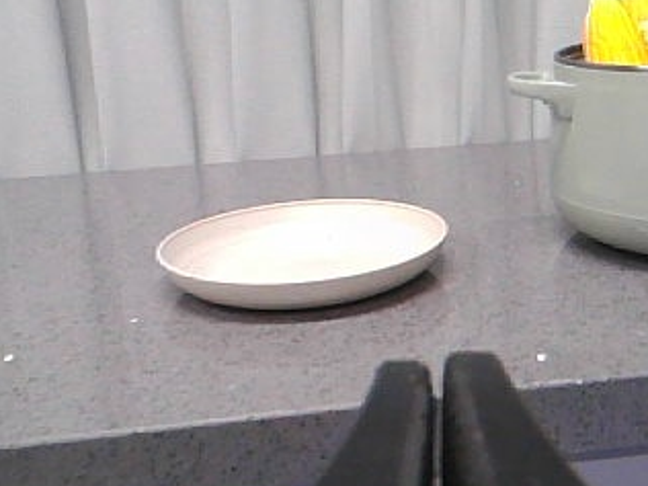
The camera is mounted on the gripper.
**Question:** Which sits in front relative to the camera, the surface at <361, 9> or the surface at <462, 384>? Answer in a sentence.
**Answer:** The surface at <462, 384> is closest.

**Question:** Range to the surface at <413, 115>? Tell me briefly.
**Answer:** Maybe 1.114 m.

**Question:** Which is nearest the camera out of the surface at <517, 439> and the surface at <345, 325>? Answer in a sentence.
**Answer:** It looks like the surface at <517, 439> is nearer.

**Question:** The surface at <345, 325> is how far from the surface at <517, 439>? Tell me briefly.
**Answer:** Estimated: 0.508 m.

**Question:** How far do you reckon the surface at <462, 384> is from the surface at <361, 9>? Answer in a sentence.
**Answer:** It comes to 0.982 m.

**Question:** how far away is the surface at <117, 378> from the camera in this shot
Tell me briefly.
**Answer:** Approximately 0.565 m.

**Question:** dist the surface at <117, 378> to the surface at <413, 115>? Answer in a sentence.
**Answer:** The distance is about 0.623 m.

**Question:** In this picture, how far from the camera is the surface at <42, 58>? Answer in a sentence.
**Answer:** I'd estimate 1.074 m.

